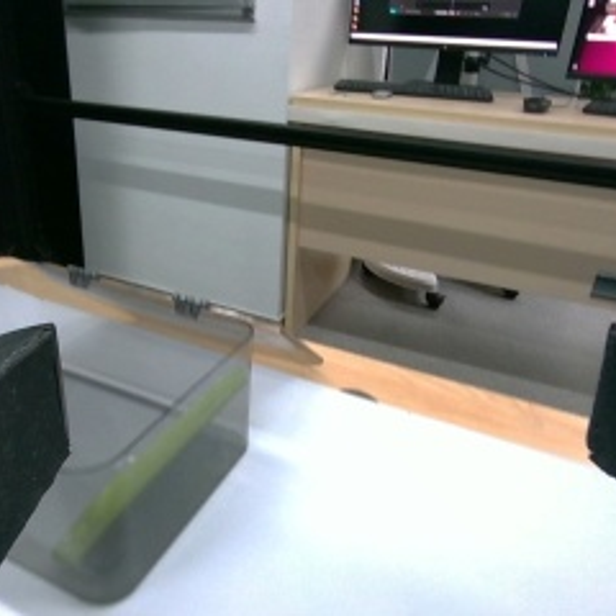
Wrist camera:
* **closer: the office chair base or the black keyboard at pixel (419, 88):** the black keyboard
